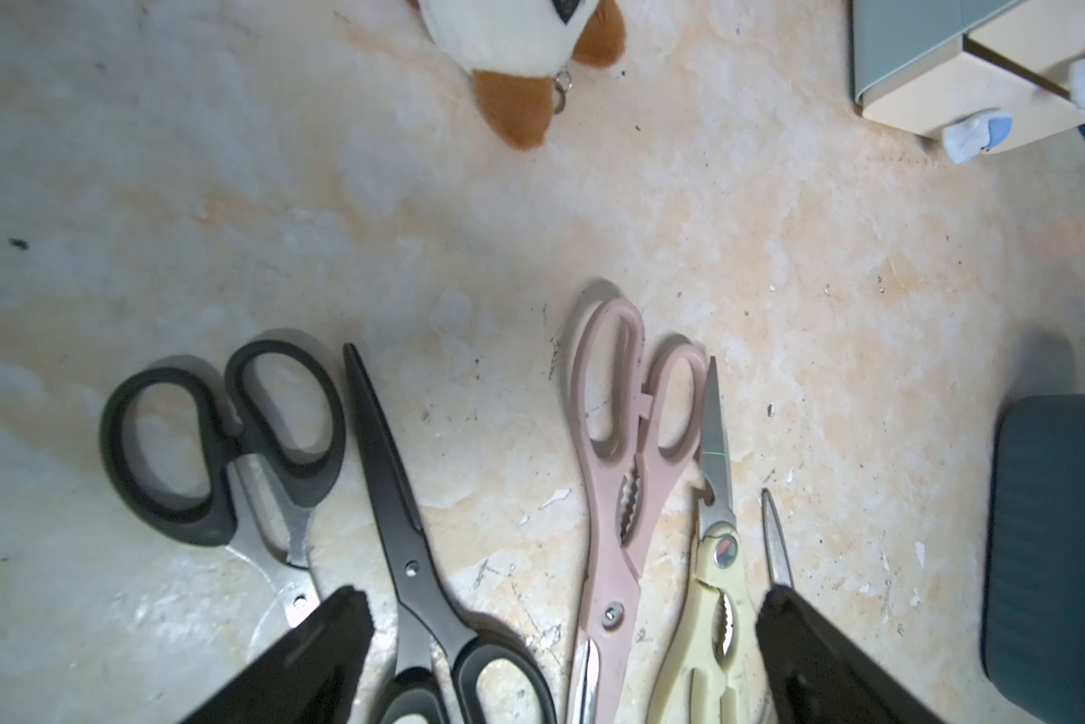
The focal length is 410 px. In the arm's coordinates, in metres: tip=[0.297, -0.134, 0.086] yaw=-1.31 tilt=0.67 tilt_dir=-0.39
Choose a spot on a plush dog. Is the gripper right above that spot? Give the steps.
Plush dog: at (514, 42)
Spot straight below the gripper: (493, 516)
Error right in the picture: about -0.003 m
Error up in the picture: about 0.156 m
Picture right, in the arm's axes = (cos(yaw), sin(yaw)) = (cos(-1.31), sin(-1.31)) = (0.258, -0.966)
Picture up, in the arm's axes = (-sin(yaw), cos(yaw)) = (0.966, 0.258)
Move = error right * picture right + error up * picture up = -0.003 * (0.258, -0.966) + 0.156 * (0.966, 0.258) = (0.150, 0.043) m
Goal = tip + move = (0.297, -0.134) + (0.150, 0.043) = (0.447, -0.091) m
Length of the move = sqrt(0.150^2 + 0.043^2) = 0.156 m
Lined up (within 0.02 m)? 0.156 >= 0.02, so no
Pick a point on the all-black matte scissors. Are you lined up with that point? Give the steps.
All-black matte scissors: at (428, 617)
Spot straight below the gripper: (493, 516)
Error right in the picture: about -0.024 m
Error up in the picture: about -0.029 m
Picture right, in the arm's axes = (cos(yaw), sin(yaw)) = (cos(-1.31), sin(-1.31)) = (0.258, -0.966)
Picture up, in the arm's axes = (-sin(yaw), cos(yaw)) = (0.966, 0.258)
Move = error right * picture right + error up * picture up = -0.024 * (0.258, -0.966) + (-0.029) * (0.966, 0.258) = (-0.034, 0.016) m
Goal = tip + move = (0.297, -0.134) + (-0.034, 0.016) = (0.263, -0.118) m
Length of the move = sqrt((-0.034)^2 + 0.016^2) = 0.038 m
Lined up (within 0.02 m)? 0.038 >= 0.02, so no
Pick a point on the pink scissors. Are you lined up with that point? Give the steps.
Pink scissors: at (620, 516)
Spot straight below the gripper: (493, 516)
Error right in the picture: about 0.057 m
Error up in the picture: about -0.007 m
Picture right, in the arm's axes = (cos(yaw), sin(yaw)) = (cos(-1.31), sin(-1.31)) = (0.258, -0.966)
Picture up, in the arm's axes = (-sin(yaw), cos(yaw)) = (0.966, 0.258)
Move = error right * picture right + error up * picture up = 0.057 * (0.258, -0.966) + (-0.007) * (0.966, 0.258) = (0.008, -0.057) m
Goal = tip + move = (0.297, -0.134) + (0.008, -0.057) = (0.305, -0.191) m
Length of the move = sqrt(0.008^2 + (-0.057)^2) = 0.058 m
Lined up (within 0.02 m)? 0.058 >= 0.02, so no
